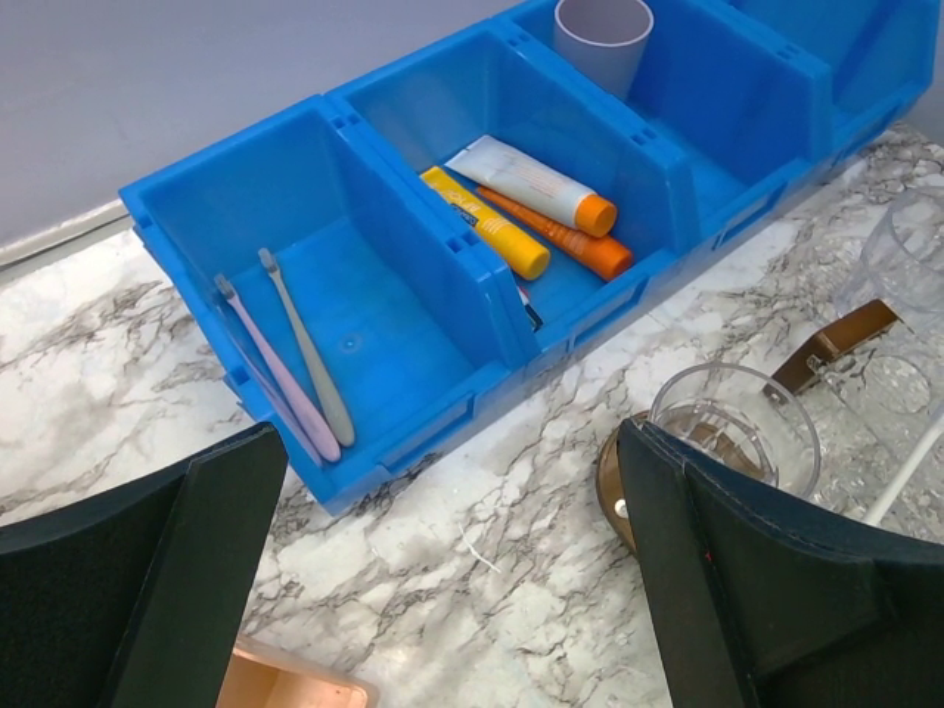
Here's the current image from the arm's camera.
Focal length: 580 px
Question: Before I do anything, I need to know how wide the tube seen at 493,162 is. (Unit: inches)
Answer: roughly 1.3 inches

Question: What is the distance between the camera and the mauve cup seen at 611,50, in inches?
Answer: roughly 17.5 inches

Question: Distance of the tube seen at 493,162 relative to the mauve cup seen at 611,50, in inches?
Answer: roughly 4.9 inches

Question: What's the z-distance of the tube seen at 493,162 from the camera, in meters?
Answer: roughly 0.491 meters

